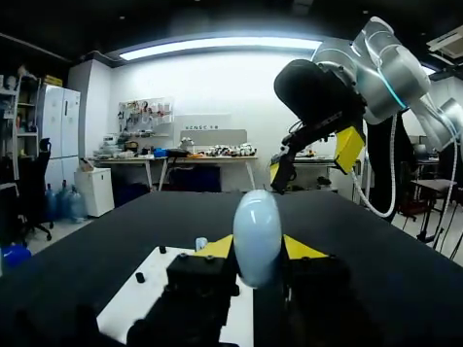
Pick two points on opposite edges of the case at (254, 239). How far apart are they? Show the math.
Real size: about 2.5 cm
Opposite edges: (233, 239), (281, 239)
Apparent size = 281 - 233 = 48 px
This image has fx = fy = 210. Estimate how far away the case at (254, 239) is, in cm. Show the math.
Depth = focal length * real size / apparent size = 210 * 2.5 / 48 = 10.9 cm
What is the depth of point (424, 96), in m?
0.462
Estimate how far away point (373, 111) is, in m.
0.357
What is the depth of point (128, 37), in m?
2.496
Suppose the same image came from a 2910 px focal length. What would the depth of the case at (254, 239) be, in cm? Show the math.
Depth = focal length * real size / apparent size = 2910 * 2.5 / 48 = 151.6 cm
